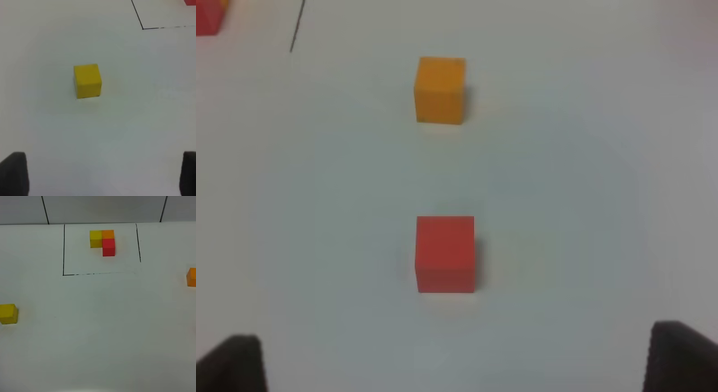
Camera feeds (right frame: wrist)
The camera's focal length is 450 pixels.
<question>What is the distance that the fingertips are from the orange block seen at (x=439, y=88) in mm?</question>
<answer>359 mm</answer>
<question>fingers to the red block seen at (x=445, y=253) how far
In mm, please.</question>
<answer>230 mm</answer>
